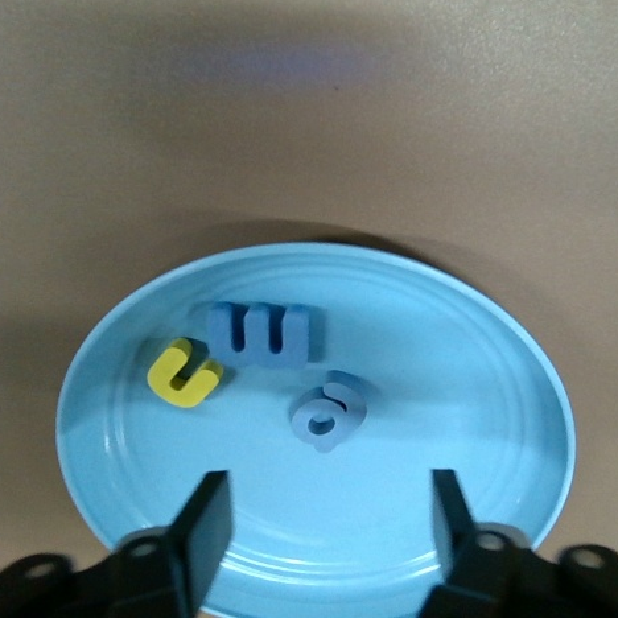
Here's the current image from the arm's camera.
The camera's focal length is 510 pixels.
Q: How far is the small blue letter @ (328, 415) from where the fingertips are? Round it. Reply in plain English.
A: Straight-line range from the fingertips to the small blue letter @ (328, 415): 0.05 meters.
